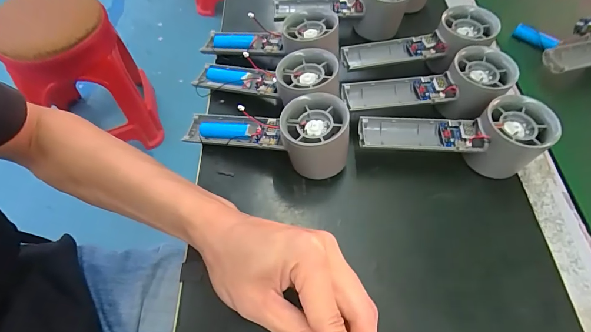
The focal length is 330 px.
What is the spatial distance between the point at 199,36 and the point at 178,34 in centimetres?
9.7

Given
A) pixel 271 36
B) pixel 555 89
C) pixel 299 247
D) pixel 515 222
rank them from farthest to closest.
1. pixel 555 89
2. pixel 271 36
3. pixel 515 222
4. pixel 299 247

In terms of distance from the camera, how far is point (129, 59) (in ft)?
3.44

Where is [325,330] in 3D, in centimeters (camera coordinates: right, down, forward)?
(1.6, 9.0, 18.3)

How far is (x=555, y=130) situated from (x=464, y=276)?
139 millimetres

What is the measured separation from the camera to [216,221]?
0.23m

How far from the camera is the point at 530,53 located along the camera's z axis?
0.45m

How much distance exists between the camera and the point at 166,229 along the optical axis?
25.3 cm

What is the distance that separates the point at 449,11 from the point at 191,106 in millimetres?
1053

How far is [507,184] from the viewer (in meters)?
0.33

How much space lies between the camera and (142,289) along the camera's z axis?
0.37 meters

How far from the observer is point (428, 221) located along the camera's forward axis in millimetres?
303

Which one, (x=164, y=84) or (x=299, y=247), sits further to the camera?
(x=164, y=84)

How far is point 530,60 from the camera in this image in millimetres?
455

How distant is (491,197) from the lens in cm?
32.2

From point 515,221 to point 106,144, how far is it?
37.3 centimetres

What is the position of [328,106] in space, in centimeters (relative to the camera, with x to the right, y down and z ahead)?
(2.8, -5.2, 29.3)

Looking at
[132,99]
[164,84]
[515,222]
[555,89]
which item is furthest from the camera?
[164,84]

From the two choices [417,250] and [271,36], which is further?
[271,36]

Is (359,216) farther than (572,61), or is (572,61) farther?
(572,61)

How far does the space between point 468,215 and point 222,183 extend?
226 mm

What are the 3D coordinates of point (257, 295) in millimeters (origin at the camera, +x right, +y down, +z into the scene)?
(-23, 77, 196)

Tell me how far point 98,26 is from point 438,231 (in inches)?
37.54
